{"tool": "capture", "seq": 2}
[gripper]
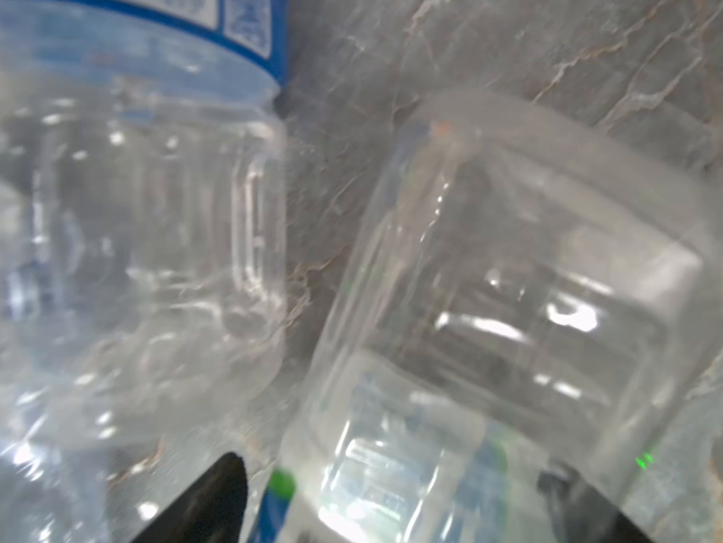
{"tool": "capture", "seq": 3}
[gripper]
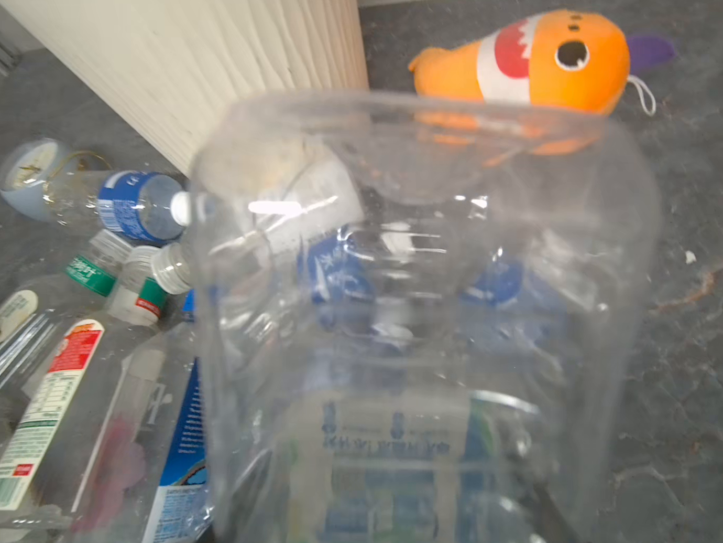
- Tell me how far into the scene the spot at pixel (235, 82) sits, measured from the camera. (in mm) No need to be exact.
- 251 millimeters.
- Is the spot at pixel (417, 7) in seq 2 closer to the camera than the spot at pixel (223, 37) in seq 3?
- Yes.
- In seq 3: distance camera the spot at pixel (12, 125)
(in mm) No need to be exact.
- 570 millimeters.
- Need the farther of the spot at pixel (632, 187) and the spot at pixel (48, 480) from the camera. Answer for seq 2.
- The spot at pixel (48, 480).
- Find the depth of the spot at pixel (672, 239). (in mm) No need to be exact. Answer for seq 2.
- 100 millimeters.
